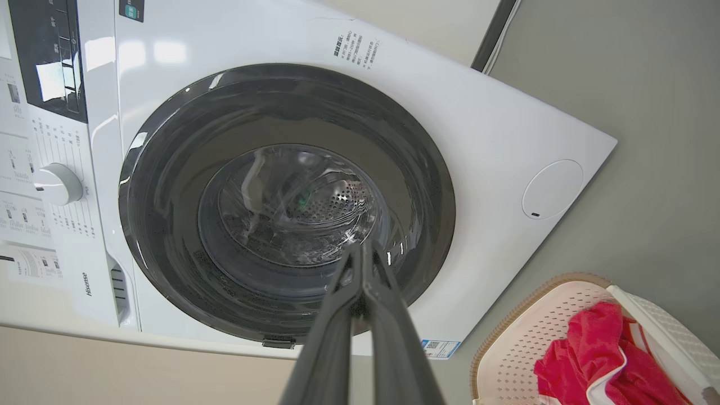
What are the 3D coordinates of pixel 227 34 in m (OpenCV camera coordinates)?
(-0.134, -0.172, 0.275)

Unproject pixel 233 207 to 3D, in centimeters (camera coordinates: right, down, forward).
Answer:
(-19.1, 0.8, 41.6)

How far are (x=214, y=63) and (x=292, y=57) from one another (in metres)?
0.084

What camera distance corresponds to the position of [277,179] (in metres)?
0.410

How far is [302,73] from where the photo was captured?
285 mm

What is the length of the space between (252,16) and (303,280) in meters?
0.398

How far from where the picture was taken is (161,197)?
350 millimetres

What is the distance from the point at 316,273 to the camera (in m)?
0.497

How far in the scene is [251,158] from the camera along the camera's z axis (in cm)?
37.1

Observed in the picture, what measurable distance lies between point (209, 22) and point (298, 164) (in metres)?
0.194

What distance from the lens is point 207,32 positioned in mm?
274

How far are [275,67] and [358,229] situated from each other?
27.1 cm

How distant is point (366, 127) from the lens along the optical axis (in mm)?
324

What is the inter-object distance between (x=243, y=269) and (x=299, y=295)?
0.107 m

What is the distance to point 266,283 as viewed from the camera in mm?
482

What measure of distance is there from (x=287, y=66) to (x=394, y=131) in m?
0.136

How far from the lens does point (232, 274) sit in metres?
0.456

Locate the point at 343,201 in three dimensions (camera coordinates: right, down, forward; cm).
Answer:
(-2.5, -0.1, 44.7)
